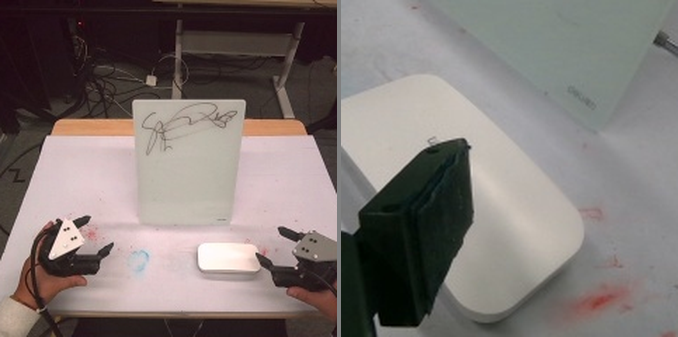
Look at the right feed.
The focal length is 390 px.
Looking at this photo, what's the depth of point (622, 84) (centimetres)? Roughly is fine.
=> 21
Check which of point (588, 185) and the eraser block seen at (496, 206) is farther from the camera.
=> point (588, 185)
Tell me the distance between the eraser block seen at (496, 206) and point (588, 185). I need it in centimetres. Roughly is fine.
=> 6
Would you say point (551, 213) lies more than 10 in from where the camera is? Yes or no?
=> no
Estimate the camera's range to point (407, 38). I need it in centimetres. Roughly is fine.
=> 27
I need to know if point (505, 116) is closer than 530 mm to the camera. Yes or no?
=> yes
